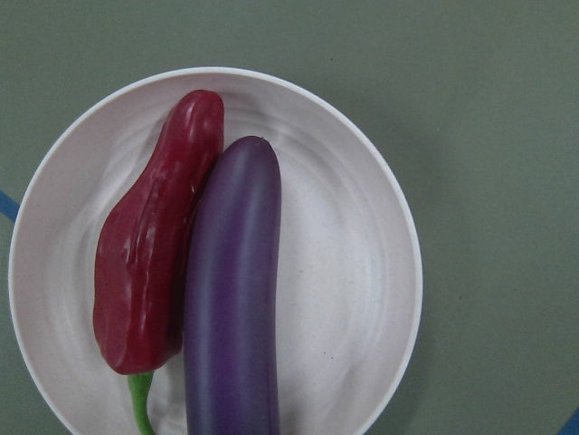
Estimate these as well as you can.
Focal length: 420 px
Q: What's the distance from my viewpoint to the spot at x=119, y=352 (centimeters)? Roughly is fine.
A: 19 centimetres
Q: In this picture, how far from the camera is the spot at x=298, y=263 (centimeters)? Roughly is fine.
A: 21 centimetres
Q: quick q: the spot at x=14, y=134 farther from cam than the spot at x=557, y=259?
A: yes
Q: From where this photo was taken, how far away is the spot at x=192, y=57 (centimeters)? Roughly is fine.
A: 23 centimetres
